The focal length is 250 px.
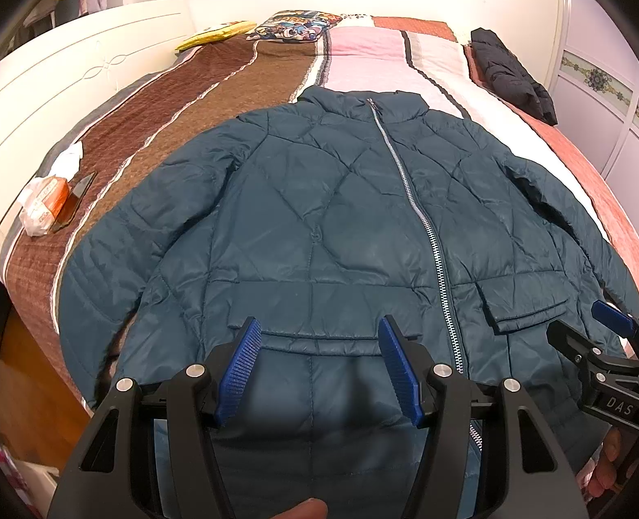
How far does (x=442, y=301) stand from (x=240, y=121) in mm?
359

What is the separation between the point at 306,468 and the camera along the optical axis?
10.6cm

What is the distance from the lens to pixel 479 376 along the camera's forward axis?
0.501ft

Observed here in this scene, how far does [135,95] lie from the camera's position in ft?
1.720

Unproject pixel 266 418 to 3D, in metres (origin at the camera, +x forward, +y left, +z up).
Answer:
(0.121, 0.030, -0.091)

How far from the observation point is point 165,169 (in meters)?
0.253

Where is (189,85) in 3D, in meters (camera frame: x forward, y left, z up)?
(0.600, 0.429, 0.575)

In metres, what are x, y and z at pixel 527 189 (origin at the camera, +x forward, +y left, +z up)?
(0.261, -0.300, 0.100)

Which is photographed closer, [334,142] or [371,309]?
[371,309]

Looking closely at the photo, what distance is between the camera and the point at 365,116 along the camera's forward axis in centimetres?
34.4

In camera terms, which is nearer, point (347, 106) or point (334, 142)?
point (334, 142)

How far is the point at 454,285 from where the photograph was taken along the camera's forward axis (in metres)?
0.193

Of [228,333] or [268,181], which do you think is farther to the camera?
[268,181]

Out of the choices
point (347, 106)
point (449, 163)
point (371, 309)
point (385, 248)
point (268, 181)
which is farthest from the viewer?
point (347, 106)

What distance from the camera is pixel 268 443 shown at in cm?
11.4

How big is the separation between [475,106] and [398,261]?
63.6 cm

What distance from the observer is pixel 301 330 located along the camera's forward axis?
0.158 metres

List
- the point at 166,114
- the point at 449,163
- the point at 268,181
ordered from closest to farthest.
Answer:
the point at 268,181 < the point at 449,163 < the point at 166,114

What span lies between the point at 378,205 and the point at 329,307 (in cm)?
11.6

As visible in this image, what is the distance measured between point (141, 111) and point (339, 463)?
834mm

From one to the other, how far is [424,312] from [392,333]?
97 mm

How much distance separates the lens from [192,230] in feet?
0.671

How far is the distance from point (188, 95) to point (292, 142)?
1.689 ft
